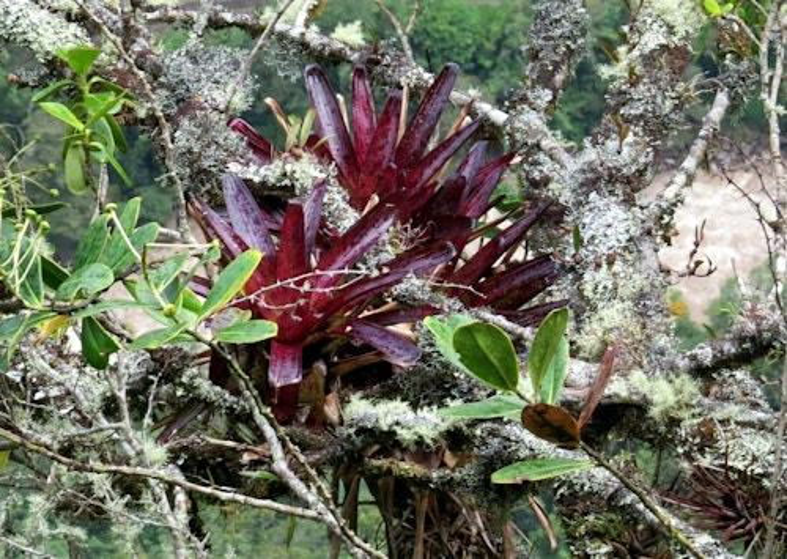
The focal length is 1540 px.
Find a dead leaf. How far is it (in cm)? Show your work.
Pixel: (551, 424)
Opposite edges: (523, 410), (580, 440)
Size in pixels = √((580 − 523)² + (440 − 410)²) = 64 px
Physical size ≈ 6.2 cm
Depth = focal length × physical size ÷ size in pixels = 1540 × 6.2 ÷ 64 = 149.2 cm
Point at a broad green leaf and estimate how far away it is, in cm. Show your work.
Pixel: (539, 470)
Opposite edges: (491, 476), (592, 463)
Size in pixels = √((592 − 491)² + (476 − 463)²) = 102 px
Physical size ≈ 10.3 cm
Depth = focal length × physical size ÷ size in pixels = 1540 × 10.3 ÷ 102 = 155.5 cm
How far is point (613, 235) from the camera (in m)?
2.316
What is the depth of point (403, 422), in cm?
204.6
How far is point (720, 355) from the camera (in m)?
1.986
